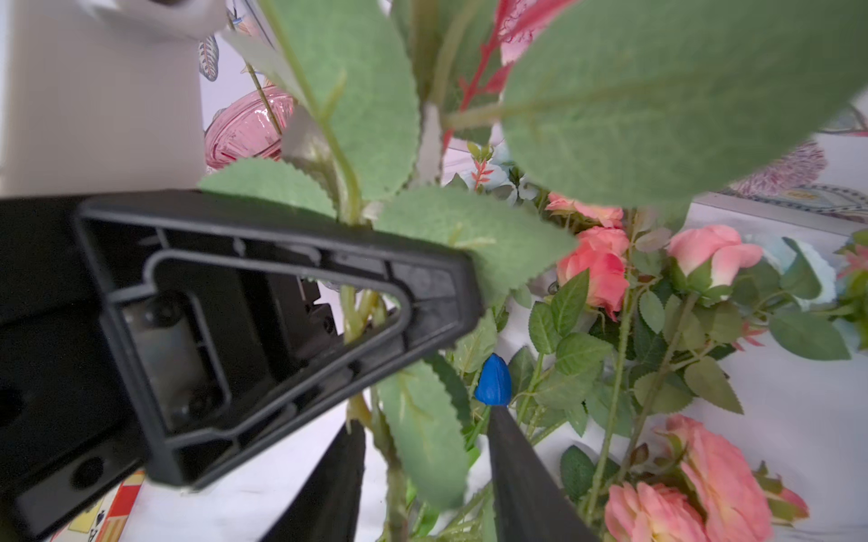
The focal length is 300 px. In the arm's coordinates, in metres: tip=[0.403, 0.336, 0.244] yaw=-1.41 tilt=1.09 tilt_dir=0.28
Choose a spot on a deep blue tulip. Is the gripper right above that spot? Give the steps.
Deep blue tulip: at (492, 394)
Going straight down, the gripper lands at: (426, 432)
Offset right in the picture ≈ 0.018 m
Offset up in the picture ≈ 0.052 m
Picture right, in the arm's axes = (cos(yaw), sin(yaw)) = (cos(-1.41), sin(-1.41)) = (0.160, -0.987)
Picture up, in the arm's axes = (-sin(yaw), cos(yaw)) = (0.987, 0.160)
Move = offset right × picture right + offset up × picture up = 0.018 × (0.160, -0.987) + 0.052 × (0.987, 0.160) = (0.054, -0.009) m
New position = tip + move = (0.403, 0.336) + (0.054, -0.009) = (0.457, 0.327) m
Distance to move = √(0.054² + (-0.009)²) = 0.055 m
Lined up (within 0.02 m)? 0.055 ≥ 0.02, so no
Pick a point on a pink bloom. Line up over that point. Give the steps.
Pink bloom: at (649, 514)
Going straight down, the gripper lands at: (426, 432)
Offset right in the picture ≈ 0.106 m
Offset up in the picture ≈ -0.025 m
Picture right, in the arm's axes = (cos(yaw), sin(yaw)) = (cos(-1.41), sin(-1.41)) = (0.160, -0.987)
Picture up, in the arm's axes = (-sin(yaw), cos(yaw)) = (0.987, 0.160)
Move = offset right × picture right + offset up × picture up = 0.106 × (0.160, -0.987) + (-0.025) × (0.987, 0.160) = (-0.008, -0.109) m
New position = tip + move = (0.403, 0.336) + (-0.008, -0.109) = (0.395, 0.227) m
Distance to move = √((-0.008)² + (-0.109)²) = 0.109 m
Lined up already (within 0.02 m)? 0.109 ≥ 0.02, so no
